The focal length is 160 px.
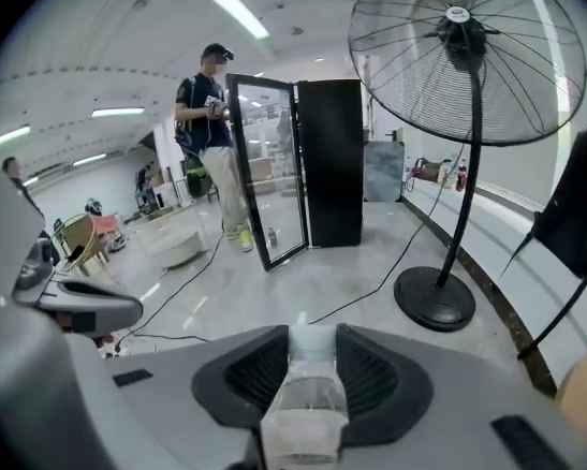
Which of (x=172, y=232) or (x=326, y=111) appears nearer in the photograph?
(x=326, y=111)

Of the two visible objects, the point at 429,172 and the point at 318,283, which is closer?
the point at 318,283

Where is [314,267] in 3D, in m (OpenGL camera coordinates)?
(0.127, -0.196, -0.953)

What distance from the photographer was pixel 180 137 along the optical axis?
1084 millimetres

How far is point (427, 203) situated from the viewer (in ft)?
3.907

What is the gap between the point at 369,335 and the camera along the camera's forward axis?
8.0 cm

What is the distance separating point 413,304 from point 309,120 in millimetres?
1043

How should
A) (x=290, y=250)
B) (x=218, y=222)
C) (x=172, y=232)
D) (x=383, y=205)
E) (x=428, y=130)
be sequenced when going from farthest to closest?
1. (x=218, y=222)
2. (x=383, y=205)
3. (x=172, y=232)
4. (x=290, y=250)
5. (x=428, y=130)

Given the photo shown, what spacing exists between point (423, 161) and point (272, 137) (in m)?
1.492

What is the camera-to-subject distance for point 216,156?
44.36 inches

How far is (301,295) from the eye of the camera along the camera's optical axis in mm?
766

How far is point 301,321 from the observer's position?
24.78 inches

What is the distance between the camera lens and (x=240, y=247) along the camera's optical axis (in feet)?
4.457

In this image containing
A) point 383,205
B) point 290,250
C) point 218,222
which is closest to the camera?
point 290,250

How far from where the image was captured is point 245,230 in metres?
1.359

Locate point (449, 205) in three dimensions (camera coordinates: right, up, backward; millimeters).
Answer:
(1097, 236, -860)

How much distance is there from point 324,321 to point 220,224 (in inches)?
71.79

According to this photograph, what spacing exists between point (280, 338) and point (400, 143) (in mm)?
2388

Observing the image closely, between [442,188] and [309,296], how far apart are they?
1.274m

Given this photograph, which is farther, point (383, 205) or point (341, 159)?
point (383, 205)

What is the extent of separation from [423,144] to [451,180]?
2.390 ft

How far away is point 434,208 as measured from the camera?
1080mm

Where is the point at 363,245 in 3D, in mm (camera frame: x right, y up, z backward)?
(501, -69, -1102)
